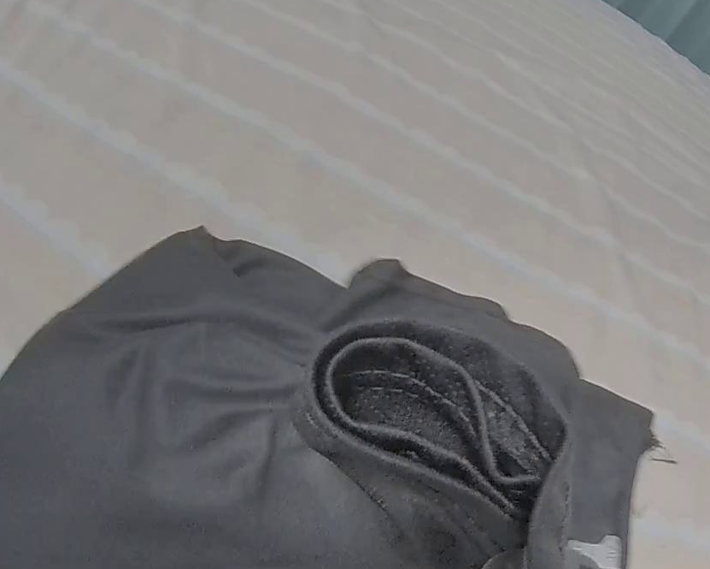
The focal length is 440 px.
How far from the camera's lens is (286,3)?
18.56 inches

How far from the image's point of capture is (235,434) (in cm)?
19.5

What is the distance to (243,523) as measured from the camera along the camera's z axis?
174mm

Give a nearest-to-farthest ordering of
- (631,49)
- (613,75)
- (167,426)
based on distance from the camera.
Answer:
(167,426) → (613,75) → (631,49)

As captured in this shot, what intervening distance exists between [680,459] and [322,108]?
1.272ft

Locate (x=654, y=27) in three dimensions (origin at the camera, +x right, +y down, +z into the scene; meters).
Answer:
(0.871, -0.877, 1.110)

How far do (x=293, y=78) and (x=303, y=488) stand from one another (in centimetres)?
33.4

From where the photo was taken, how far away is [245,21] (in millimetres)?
434

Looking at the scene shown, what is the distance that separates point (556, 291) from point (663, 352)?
10.3cm

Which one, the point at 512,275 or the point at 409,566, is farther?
the point at 512,275

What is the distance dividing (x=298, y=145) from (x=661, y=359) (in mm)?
322

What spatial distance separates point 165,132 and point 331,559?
0.298m

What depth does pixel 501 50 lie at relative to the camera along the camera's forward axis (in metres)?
0.519

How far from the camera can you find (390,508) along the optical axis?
0.174 meters

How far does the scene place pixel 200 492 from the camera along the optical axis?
0.179 metres

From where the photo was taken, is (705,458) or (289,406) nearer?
(289,406)

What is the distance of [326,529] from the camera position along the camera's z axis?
0.174 metres

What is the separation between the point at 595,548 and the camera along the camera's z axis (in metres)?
0.193

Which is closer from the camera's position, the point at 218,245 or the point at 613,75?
the point at 218,245

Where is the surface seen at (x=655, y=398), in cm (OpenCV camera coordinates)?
(20.8, 8.1, 25.8)

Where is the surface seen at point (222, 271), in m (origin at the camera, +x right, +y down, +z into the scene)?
(-0.069, -0.007, 0.244)

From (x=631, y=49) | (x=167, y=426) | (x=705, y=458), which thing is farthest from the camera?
(x=631, y=49)

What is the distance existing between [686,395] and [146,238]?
0.386 m
